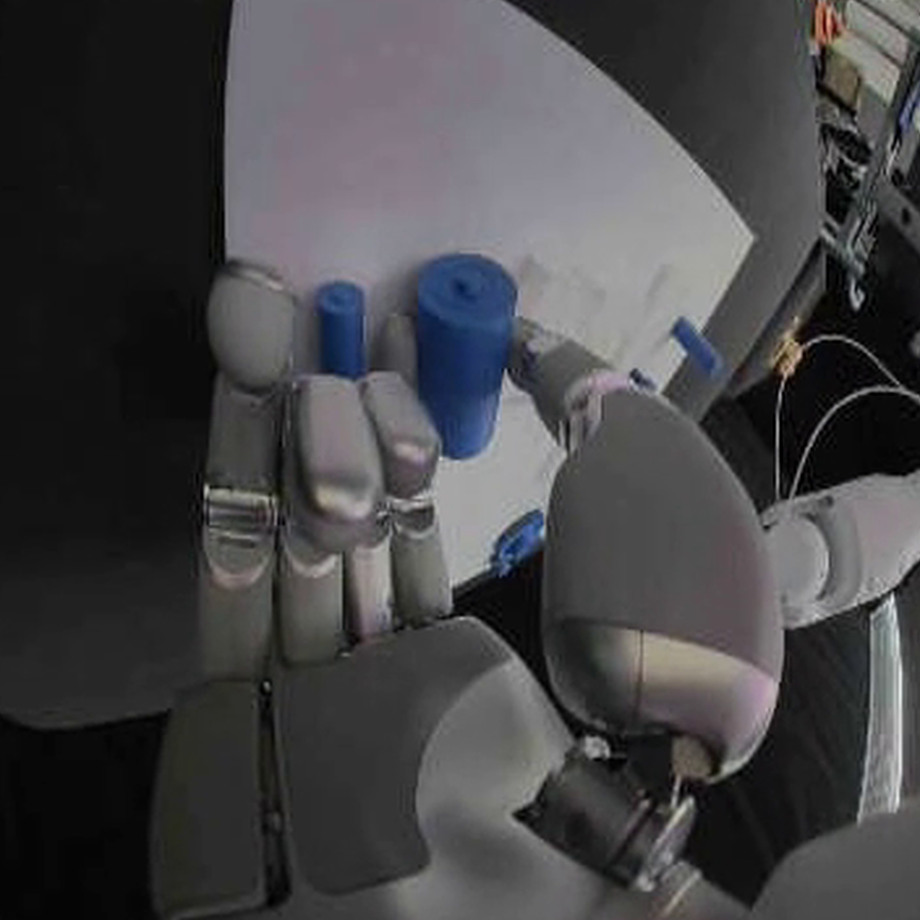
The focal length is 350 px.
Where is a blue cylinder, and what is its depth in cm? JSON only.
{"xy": [466, 304], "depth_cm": 10.4}
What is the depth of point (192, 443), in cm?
11.1
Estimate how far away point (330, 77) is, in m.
0.07
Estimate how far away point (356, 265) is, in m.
0.10
